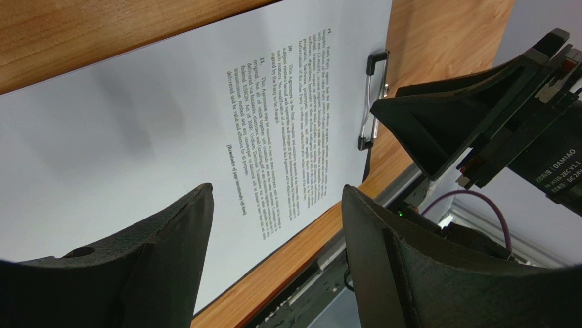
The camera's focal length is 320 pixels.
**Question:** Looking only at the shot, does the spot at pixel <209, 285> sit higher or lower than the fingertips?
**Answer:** Lower.

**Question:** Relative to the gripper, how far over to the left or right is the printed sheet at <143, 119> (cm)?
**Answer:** 6.4 left

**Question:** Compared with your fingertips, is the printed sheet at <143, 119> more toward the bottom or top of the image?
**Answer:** Top.

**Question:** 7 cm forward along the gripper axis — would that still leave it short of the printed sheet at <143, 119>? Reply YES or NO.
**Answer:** NO.

